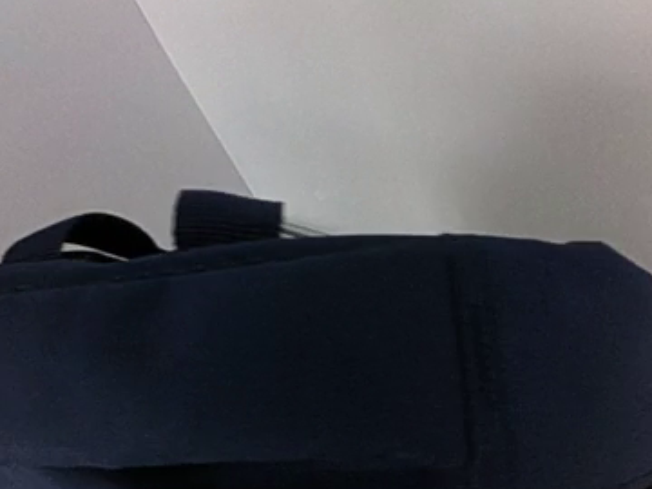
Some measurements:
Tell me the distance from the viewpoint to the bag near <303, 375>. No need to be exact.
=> That's 132 millimeters.
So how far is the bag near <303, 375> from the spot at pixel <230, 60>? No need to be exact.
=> roughly 623 millimeters
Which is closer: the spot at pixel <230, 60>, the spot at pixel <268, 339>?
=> Pretty sure it's the spot at pixel <268, 339>.
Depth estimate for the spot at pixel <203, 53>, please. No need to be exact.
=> I'd estimate 721 millimeters.
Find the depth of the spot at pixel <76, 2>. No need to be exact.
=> I'd estimate 674 millimeters.
